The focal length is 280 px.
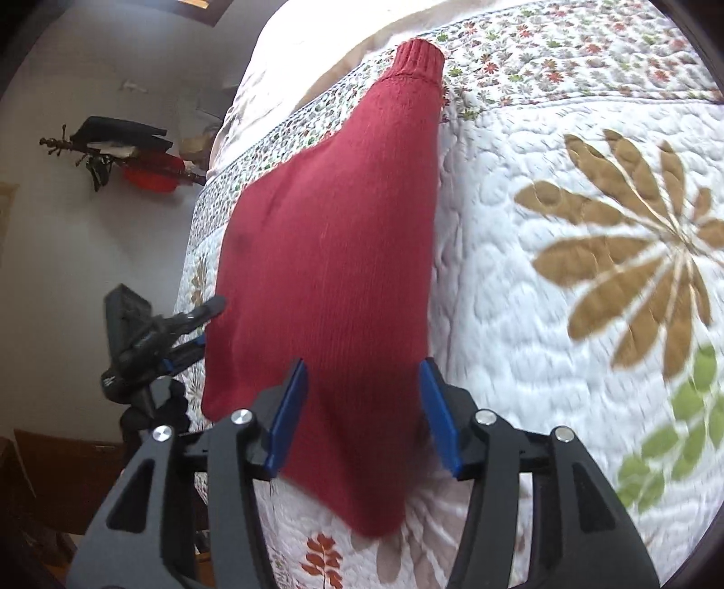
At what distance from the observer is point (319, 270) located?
5.57 inches

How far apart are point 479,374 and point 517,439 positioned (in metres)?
0.07

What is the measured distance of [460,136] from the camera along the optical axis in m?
0.16

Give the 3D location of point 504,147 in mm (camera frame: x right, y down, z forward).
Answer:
(88, -93, 139)

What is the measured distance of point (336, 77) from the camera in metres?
0.29

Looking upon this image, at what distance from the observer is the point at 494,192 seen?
14.1 centimetres

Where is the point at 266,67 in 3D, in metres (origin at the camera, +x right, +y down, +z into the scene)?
(-0.261, -0.615, 0.520)

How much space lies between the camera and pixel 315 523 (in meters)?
0.19

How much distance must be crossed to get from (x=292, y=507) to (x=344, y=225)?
260 millimetres

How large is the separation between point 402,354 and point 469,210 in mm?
93

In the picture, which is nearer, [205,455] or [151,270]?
[205,455]

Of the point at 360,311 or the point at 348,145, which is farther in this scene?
the point at 348,145

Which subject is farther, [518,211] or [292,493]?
[292,493]

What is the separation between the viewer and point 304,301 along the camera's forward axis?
0.478 feet

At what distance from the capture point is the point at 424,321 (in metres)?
0.14

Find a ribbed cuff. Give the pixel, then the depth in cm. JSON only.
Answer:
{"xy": [418, 61], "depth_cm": 14.2}

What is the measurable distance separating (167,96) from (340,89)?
2.39 m

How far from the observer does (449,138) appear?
0.17m
